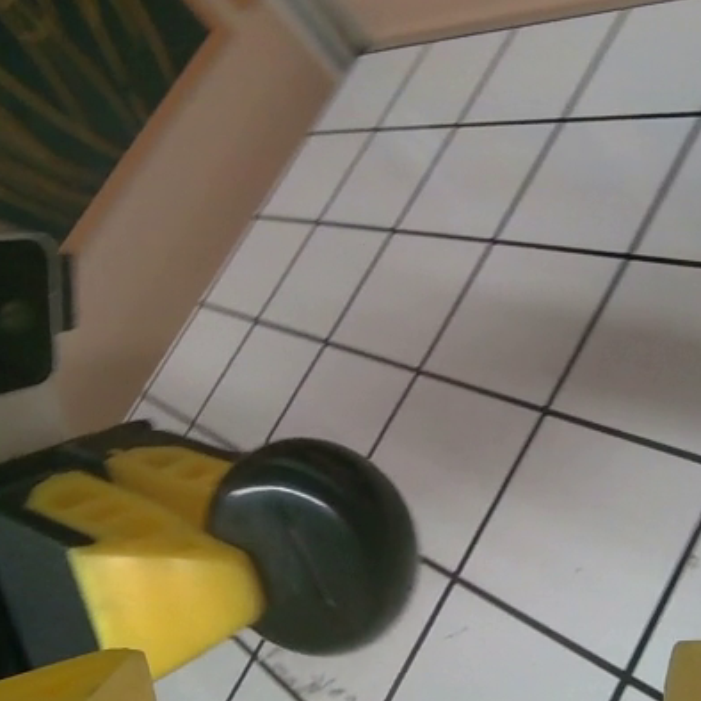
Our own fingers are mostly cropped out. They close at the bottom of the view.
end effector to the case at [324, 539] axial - 4.6 cm
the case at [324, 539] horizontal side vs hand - Left
